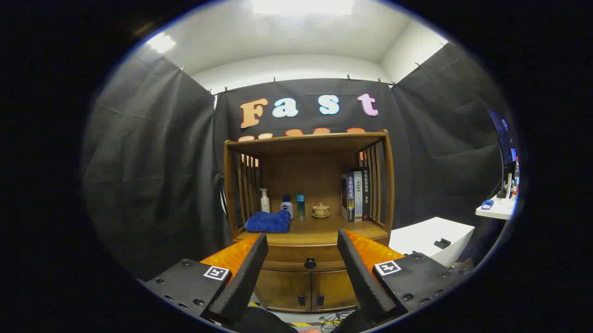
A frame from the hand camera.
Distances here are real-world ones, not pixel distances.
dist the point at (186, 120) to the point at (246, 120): 63.4 cm
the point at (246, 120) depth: 143.5 cm
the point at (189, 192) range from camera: 92.5 cm
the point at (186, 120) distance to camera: 96.9 cm
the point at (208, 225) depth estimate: 102.7 cm
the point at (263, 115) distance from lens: 142.8 cm
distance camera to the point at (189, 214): 86.3 cm
